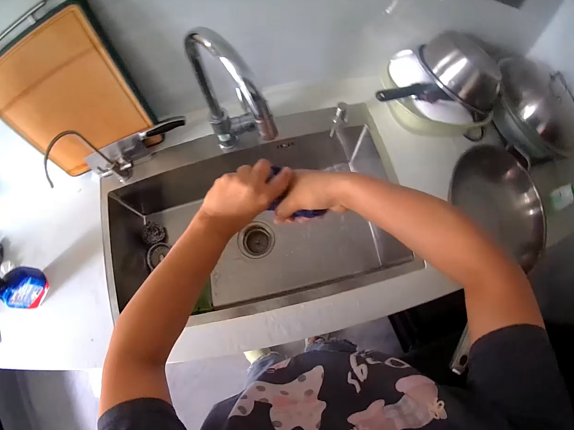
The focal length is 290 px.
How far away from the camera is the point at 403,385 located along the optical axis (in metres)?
0.22

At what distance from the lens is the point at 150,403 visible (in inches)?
7.56

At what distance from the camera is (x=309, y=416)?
271mm

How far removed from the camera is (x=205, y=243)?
1.078 feet

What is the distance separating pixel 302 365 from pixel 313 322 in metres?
0.19

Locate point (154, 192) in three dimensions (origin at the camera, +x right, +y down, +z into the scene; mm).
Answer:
(-453, -83, 912)

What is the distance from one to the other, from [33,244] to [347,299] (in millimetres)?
893

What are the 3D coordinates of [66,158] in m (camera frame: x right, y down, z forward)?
(-0.569, -0.164, 0.576)

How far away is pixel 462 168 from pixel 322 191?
19.21 inches

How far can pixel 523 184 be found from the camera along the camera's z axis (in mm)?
542

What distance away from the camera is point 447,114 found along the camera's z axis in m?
0.56

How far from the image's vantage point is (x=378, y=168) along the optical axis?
702 millimetres

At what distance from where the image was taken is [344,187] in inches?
13.47

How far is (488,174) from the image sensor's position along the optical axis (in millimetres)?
583

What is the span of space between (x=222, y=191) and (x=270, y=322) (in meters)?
0.34

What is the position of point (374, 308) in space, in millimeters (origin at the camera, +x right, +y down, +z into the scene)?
(184, 192, 556)
